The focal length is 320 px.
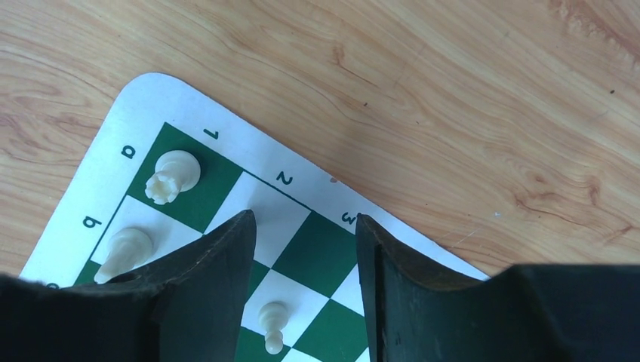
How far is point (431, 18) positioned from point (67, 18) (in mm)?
141

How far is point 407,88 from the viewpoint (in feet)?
0.473

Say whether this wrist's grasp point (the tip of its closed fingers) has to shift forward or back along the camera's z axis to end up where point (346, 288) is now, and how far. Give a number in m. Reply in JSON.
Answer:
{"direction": "forward", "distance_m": 0.022}

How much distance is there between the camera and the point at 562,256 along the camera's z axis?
189 millimetres

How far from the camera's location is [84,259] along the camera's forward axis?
145 mm

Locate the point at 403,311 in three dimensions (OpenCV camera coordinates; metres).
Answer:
(0.017, 0.027, 0.065)

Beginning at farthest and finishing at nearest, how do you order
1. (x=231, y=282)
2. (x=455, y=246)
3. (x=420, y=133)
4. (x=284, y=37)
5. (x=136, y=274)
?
1. (x=455, y=246)
2. (x=420, y=133)
3. (x=284, y=37)
4. (x=231, y=282)
5. (x=136, y=274)

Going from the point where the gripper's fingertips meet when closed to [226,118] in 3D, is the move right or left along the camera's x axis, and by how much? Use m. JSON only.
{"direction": "left", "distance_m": 0.032}

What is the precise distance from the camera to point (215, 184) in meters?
0.143

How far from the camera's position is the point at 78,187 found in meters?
0.135

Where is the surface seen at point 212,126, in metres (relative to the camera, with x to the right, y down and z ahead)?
(-0.044, -0.022, 0.136)

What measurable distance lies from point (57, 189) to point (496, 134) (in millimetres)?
200

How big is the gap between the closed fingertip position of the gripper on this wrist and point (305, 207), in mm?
6

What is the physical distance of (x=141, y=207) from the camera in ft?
0.464

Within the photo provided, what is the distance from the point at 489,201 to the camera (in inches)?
6.66

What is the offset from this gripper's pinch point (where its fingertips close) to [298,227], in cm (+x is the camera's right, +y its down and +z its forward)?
(-0.3, 0.5, 0.7)

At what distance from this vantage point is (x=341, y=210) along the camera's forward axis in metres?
0.157

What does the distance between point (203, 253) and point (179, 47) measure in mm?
82

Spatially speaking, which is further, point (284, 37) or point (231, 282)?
point (284, 37)

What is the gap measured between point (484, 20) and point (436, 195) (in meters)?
0.082

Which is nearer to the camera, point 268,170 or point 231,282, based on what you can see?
point 231,282

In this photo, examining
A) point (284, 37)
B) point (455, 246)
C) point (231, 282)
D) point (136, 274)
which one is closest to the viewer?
point (136, 274)

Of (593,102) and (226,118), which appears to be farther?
(593,102)

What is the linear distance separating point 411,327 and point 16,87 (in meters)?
0.158

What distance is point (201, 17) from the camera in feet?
0.406

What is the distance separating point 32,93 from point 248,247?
0.102 m

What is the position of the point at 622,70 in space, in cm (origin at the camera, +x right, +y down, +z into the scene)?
(15.0, -5.3, 15.7)
